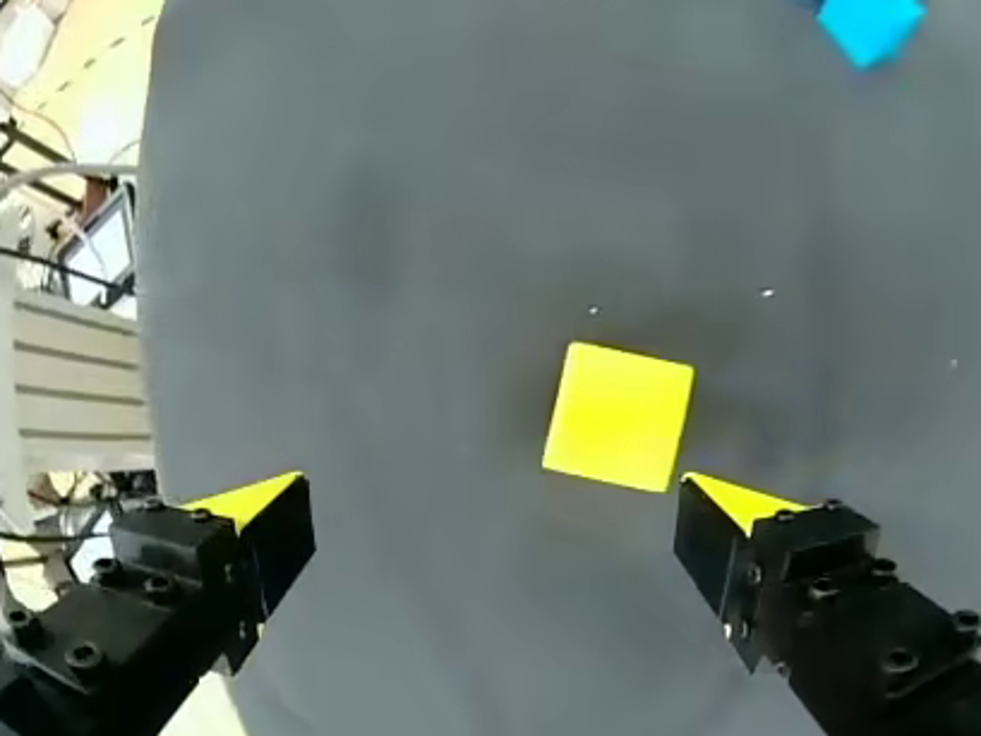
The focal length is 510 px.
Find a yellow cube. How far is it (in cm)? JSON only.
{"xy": [622, 403], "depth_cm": 11.1}
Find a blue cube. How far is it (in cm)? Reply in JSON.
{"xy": [871, 22], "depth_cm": 13.4}
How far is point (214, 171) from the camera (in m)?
0.180
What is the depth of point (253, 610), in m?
0.070
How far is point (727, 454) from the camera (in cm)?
13.4
